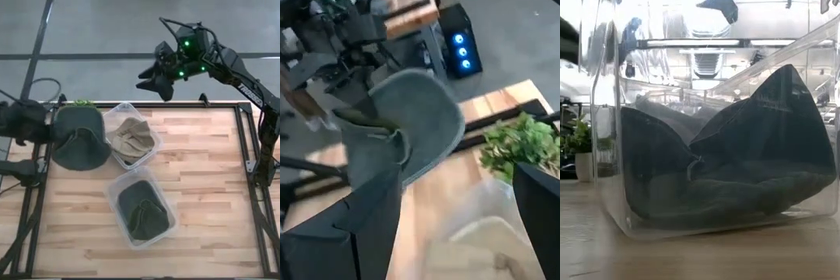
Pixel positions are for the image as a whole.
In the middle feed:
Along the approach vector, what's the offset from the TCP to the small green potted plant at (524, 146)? 33.6 cm
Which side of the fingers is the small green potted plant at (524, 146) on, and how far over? right by 14.4 cm
